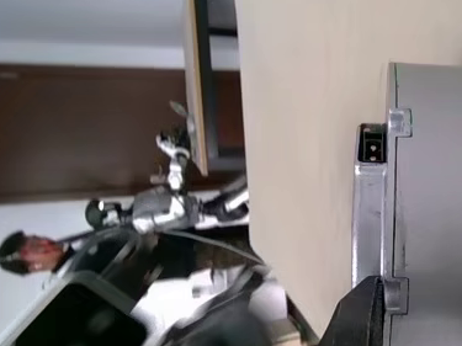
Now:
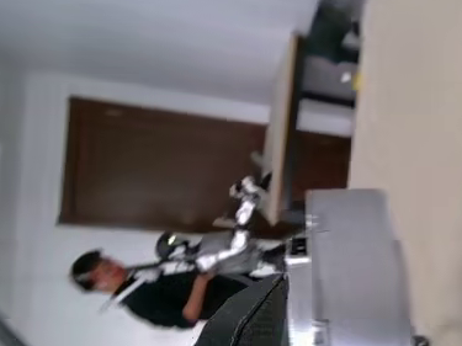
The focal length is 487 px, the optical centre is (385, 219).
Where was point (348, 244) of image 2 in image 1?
moved
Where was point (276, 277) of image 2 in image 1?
on the gripper
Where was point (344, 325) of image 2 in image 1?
moved
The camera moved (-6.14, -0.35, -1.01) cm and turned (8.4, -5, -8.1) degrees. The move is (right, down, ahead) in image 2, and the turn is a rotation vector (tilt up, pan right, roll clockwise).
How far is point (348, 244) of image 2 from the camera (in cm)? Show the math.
Same point in image 1: it moved, so can't triangulate
Depth by eye ~ 16.8 cm
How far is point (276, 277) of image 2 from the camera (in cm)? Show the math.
Same point in image 1: it moves with the camera, so can't triangulate
Depth by eye ~ 10.0 cm
